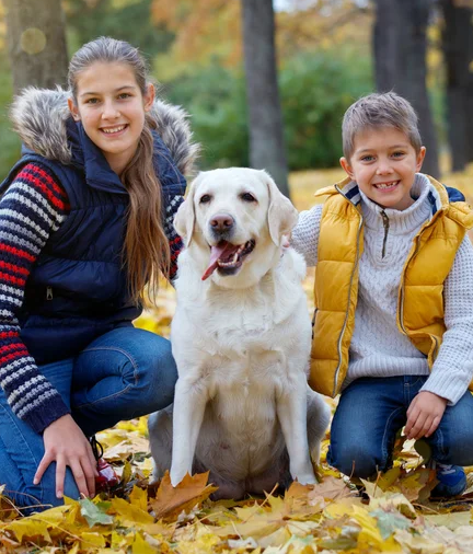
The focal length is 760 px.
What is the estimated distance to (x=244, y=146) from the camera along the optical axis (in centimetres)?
2019

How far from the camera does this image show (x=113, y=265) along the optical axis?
10.3 ft

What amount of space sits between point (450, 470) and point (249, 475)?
80 cm

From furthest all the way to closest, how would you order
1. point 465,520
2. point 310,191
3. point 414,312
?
point 310,191, point 414,312, point 465,520

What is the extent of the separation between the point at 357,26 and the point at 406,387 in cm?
2634

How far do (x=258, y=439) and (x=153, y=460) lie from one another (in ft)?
1.58

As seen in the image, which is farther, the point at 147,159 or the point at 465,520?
the point at 147,159

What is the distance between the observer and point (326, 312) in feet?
9.81

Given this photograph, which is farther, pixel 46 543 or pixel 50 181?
pixel 50 181

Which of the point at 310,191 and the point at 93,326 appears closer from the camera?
the point at 93,326

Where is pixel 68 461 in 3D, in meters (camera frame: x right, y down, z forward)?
(-0.62, 0.68, 2.83)

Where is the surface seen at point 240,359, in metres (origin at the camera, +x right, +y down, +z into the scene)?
(0.01, 0.30, 2.79)

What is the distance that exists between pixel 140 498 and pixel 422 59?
40.1ft

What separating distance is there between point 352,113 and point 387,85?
31.5ft

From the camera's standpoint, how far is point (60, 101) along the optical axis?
3.16 metres

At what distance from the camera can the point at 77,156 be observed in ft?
10.0

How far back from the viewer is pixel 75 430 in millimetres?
2886

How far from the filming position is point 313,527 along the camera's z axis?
92.1 inches

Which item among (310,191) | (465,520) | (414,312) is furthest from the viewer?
(310,191)

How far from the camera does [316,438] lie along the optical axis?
3.18 metres

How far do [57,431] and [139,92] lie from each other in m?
1.41

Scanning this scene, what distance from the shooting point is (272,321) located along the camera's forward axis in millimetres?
2800

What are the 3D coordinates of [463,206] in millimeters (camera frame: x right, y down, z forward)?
(866, -269, 2887)
